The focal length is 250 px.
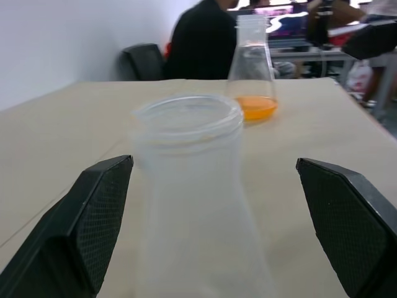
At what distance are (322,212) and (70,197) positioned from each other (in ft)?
0.256

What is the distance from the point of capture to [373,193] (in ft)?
0.219

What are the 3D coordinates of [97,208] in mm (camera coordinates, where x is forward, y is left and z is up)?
(66, 27, -16)

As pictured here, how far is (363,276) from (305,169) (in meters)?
0.043

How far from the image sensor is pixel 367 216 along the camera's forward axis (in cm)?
6.1

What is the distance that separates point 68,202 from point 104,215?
11 mm

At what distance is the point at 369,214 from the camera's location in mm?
61

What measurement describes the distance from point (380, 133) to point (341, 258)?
1.298ft

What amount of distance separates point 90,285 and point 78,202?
0.072ft

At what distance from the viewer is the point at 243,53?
382 mm

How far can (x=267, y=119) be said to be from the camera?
428 mm

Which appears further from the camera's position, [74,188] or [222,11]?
[222,11]

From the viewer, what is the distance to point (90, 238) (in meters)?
0.062

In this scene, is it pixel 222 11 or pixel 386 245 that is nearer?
pixel 386 245

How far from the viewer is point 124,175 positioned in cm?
8.9

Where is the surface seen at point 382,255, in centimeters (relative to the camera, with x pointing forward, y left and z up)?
(5.8, -4.4, -2.5)

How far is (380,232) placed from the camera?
58 millimetres

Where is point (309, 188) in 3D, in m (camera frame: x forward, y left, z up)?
(0.092, -0.043, -0.015)

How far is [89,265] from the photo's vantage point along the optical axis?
62 millimetres

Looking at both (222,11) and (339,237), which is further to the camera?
(222,11)

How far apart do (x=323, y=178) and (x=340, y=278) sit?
0.030 meters
